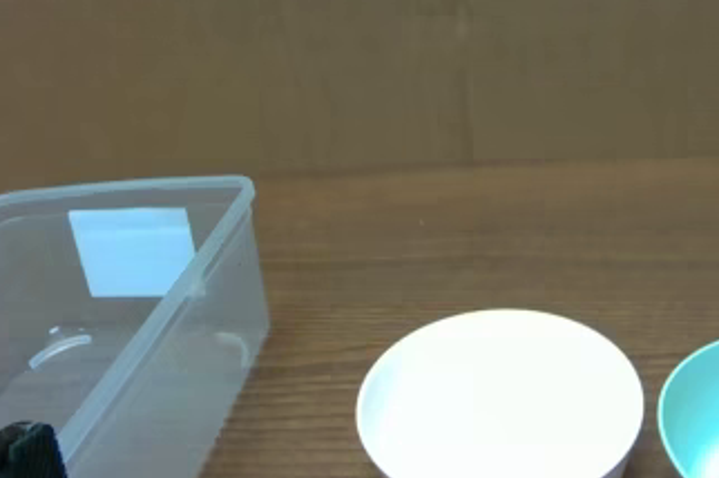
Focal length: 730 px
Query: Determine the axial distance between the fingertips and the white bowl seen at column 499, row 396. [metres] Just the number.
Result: 0.213
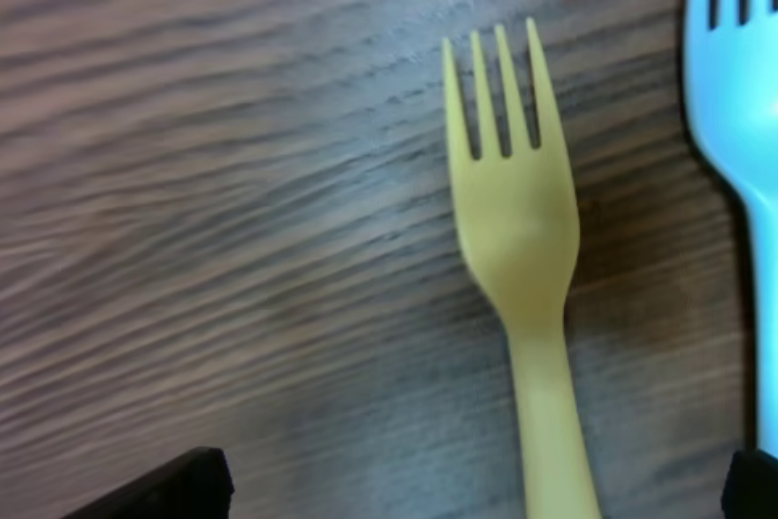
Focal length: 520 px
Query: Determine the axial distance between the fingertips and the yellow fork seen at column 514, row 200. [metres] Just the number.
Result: 0.035
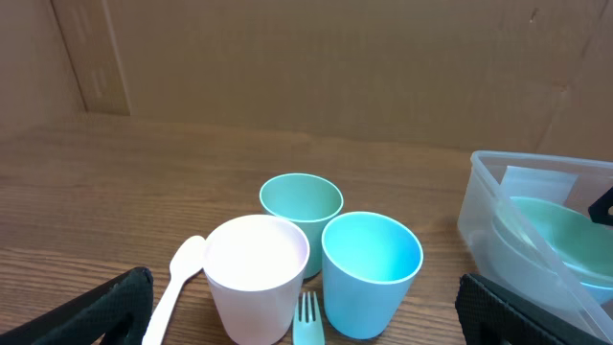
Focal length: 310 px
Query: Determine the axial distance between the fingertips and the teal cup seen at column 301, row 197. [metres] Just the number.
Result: 0.208
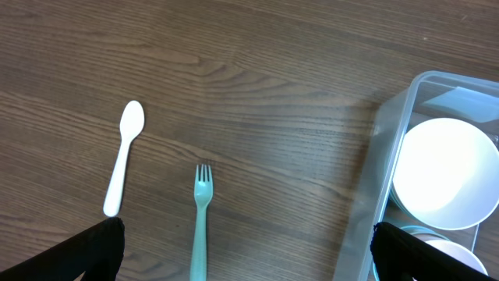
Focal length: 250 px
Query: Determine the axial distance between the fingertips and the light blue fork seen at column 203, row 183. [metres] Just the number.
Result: 0.208
